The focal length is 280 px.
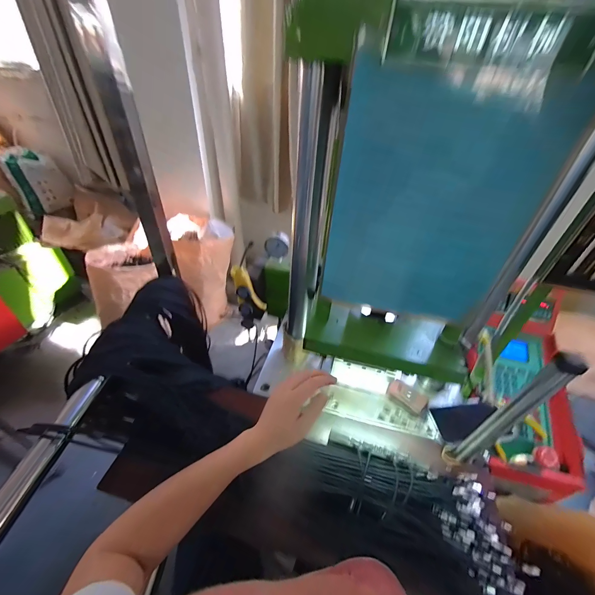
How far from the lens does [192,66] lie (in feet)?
4.683

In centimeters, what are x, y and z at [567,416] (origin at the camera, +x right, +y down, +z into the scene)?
(57.7, 25.5, 59.1)

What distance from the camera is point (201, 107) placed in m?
1.557

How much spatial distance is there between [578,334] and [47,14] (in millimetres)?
3929

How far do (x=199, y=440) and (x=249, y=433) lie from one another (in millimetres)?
269

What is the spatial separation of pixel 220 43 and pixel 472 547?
6.774 ft

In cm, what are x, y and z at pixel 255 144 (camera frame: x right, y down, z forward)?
(-30.4, -110.6, 199.8)

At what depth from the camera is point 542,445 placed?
58.3 centimetres

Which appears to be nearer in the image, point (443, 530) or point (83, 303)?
point (443, 530)

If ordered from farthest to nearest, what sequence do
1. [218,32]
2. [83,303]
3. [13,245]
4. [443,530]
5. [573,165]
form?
[83,303]
[13,245]
[218,32]
[443,530]
[573,165]

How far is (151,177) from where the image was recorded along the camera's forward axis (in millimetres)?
567

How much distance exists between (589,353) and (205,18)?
2.843 metres

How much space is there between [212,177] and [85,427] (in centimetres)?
170.6

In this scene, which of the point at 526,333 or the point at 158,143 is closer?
the point at 526,333

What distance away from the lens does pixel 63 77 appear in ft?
6.235

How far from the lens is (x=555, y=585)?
0.606 meters

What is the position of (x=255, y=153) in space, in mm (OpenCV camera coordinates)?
(-308, -1051, 2023)

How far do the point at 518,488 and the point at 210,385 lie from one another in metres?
0.692

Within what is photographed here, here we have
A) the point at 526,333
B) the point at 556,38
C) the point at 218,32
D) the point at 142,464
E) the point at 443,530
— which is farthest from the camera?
the point at 218,32

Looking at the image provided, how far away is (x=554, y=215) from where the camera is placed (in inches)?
14.53

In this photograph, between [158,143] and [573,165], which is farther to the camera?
[158,143]

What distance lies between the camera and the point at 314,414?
0.376 meters

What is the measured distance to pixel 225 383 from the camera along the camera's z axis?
24.85 inches
